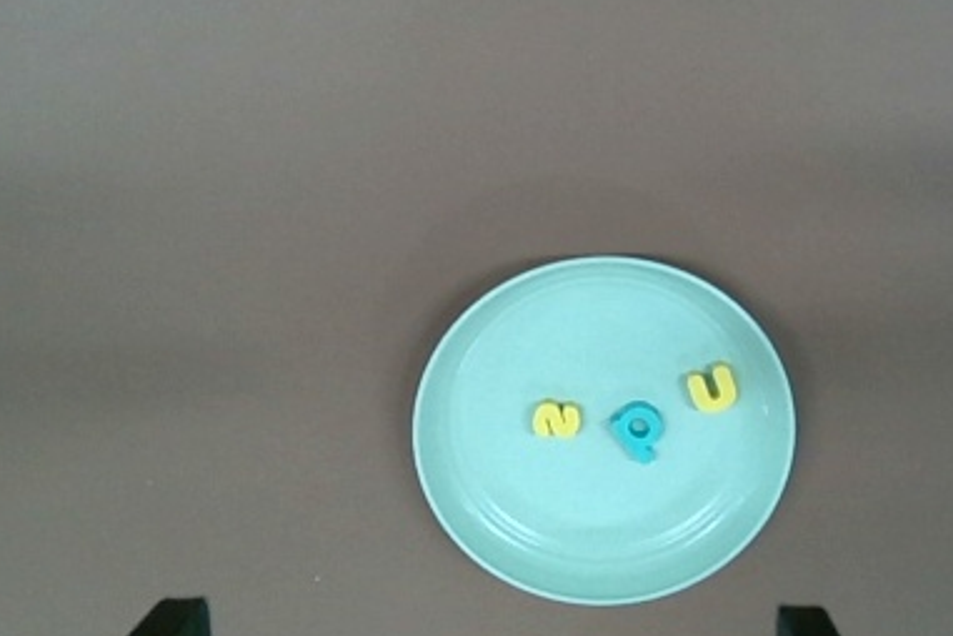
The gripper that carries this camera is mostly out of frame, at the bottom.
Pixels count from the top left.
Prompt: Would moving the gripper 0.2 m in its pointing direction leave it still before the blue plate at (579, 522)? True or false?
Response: true

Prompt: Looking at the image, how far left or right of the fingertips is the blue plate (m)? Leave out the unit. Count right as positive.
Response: 0.021

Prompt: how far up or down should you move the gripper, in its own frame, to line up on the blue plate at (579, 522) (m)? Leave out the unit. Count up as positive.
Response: -0.121

